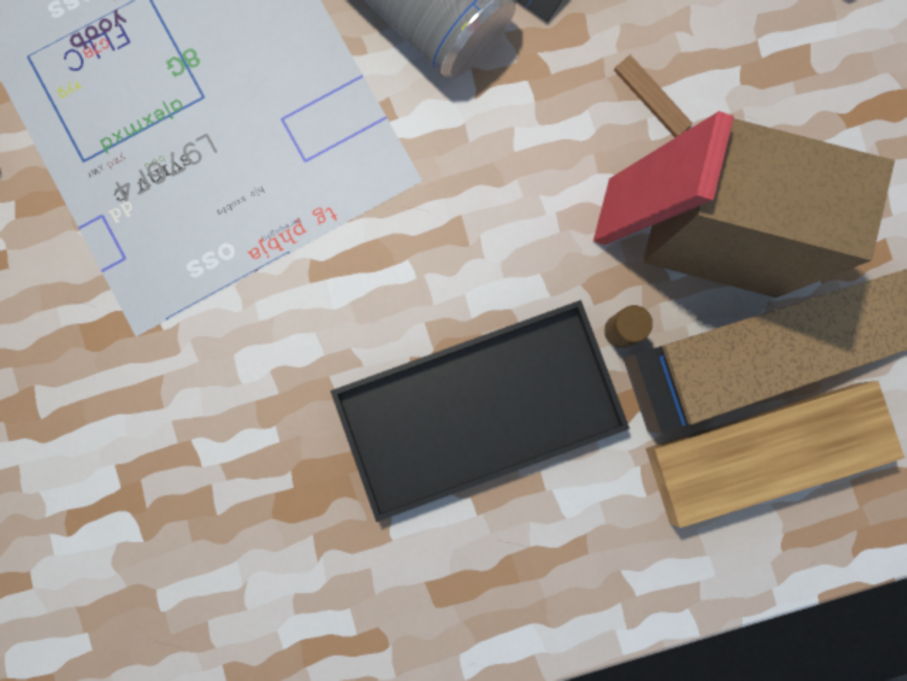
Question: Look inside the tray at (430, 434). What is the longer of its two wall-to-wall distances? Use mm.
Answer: 160 millimeters

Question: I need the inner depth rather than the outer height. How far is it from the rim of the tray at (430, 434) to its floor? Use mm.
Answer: 13 millimeters

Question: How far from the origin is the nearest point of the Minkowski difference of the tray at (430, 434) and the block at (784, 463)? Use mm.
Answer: 17 millimeters

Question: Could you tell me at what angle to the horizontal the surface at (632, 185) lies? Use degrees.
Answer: 79 degrees

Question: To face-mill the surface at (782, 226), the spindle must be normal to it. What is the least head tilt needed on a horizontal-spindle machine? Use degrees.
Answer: 90 degrees

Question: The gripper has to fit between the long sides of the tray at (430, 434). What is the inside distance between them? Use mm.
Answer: 79 millimeters

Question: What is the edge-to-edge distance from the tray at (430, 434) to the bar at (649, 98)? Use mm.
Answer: 126 millimeters

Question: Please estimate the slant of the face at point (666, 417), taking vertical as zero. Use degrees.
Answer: 89 degrees

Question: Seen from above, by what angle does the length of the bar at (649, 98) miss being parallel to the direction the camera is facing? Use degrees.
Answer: 41 degrees

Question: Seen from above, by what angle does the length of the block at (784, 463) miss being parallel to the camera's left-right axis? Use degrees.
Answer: 17 degrees

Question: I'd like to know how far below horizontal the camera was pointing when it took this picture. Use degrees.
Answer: 85 degrees

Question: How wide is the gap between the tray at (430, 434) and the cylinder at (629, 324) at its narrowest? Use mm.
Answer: 9 millimeters

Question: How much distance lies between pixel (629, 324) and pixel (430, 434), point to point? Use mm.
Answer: 143 millimeters

